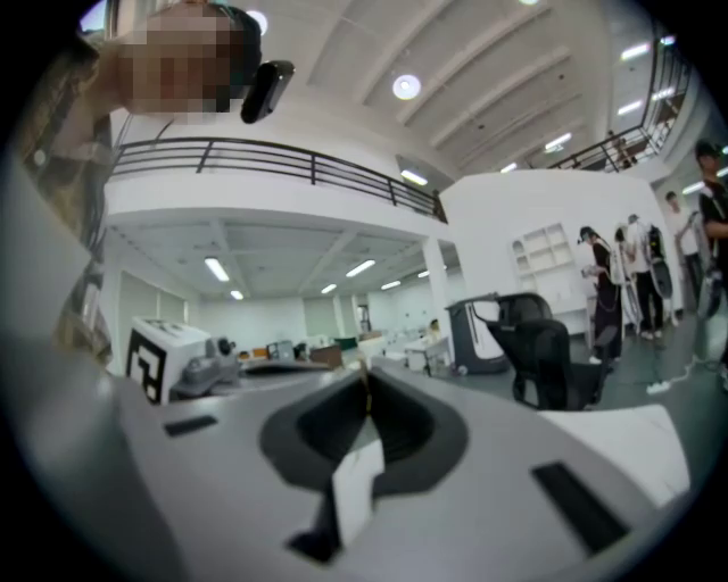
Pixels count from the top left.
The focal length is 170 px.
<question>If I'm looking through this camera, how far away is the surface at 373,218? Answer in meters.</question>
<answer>2.36</answer>
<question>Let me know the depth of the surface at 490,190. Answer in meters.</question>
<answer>2.63</answer>
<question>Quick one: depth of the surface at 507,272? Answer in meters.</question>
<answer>2.49</answer>
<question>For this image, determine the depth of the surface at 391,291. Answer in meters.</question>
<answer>6.99</answer>
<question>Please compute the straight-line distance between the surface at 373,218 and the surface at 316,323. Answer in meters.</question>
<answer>5.23</answer>
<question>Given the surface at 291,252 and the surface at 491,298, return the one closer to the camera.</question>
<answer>surface at 491,298</answer>
